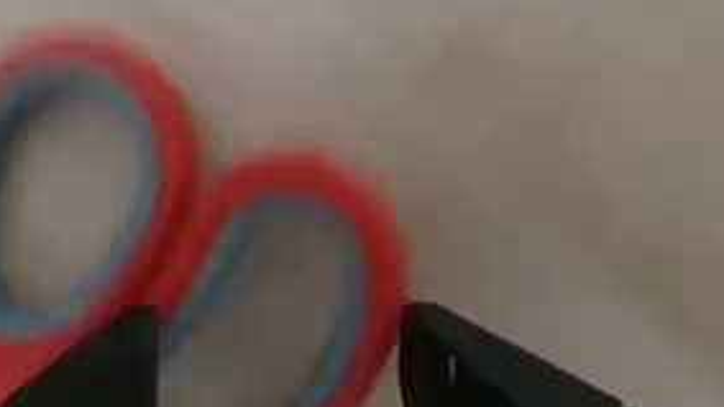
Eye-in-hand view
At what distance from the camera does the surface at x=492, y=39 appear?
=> I'd estimate 11.6 cm.
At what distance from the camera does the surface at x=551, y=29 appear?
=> I'd estimate 11.5 cm.
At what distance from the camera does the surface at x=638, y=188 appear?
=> I'd estimate 11.8 cm.
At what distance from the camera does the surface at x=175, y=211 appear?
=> I'd estimate 11.6 cm.
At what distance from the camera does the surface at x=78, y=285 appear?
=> I'd estimate 12.0 cm.
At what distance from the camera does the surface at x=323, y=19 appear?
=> I'd estimate 11.6 cm.
